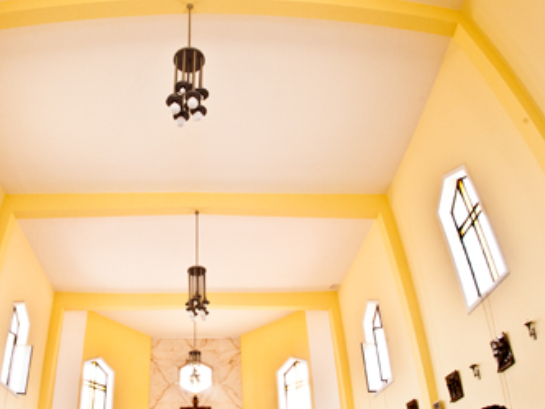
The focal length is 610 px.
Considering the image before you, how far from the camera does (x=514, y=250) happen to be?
672cm

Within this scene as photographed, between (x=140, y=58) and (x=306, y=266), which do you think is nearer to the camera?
(x=140, y=58)

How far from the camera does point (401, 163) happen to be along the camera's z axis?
9567mm

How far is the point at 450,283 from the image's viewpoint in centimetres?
836

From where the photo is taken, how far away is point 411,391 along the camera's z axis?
376 inches

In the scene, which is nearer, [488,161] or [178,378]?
[488,161]

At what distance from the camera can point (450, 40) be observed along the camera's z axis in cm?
735

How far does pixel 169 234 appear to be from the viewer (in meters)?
11.1

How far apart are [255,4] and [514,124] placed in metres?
2.81

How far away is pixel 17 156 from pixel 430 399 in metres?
6.86

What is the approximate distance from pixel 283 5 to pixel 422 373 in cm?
549

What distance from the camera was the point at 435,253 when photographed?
8687mm

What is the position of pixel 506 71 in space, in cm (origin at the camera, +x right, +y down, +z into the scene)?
(224, -128, 634)

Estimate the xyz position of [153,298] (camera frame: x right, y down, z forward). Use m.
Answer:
(-2.68, 2.11, 13.39)

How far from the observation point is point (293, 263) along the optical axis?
1250 centimetres

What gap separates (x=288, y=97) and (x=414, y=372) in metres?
4.62

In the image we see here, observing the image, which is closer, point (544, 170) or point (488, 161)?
point (544, 170)

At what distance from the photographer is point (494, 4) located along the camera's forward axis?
6.35 metres

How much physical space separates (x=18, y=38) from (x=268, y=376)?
11.6m

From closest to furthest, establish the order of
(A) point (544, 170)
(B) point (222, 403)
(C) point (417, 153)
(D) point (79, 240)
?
(A) point (544, 170), (C) point (417, 153), (D) point (79, 240), (B) point (222, 403)

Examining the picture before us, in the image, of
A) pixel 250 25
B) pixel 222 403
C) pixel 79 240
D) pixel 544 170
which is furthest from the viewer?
pixel 222 403

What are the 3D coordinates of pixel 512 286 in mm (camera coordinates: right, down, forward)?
(2524, 884, 6791)

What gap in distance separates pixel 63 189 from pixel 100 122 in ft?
6.65
